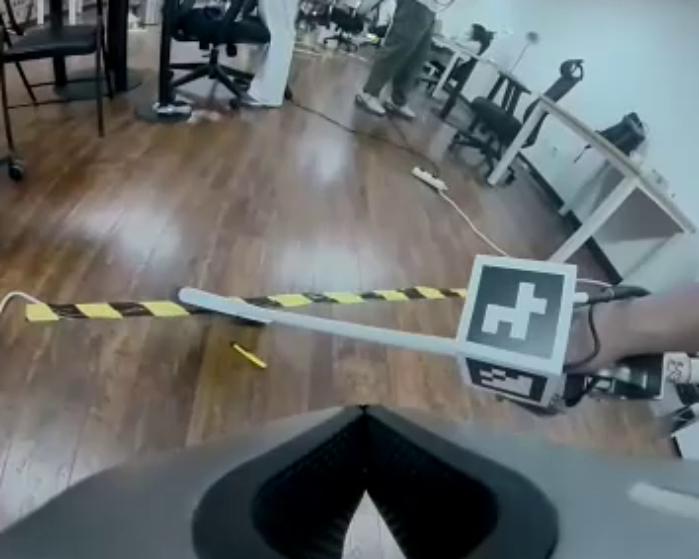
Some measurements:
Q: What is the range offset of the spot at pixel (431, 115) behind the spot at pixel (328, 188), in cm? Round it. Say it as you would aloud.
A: One hundred forty-nine centimetres
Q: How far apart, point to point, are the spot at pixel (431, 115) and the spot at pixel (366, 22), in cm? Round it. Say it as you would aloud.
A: Two hundred forty-six centimetres
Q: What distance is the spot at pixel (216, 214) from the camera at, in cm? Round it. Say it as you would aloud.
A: Ninety-nine centimetres
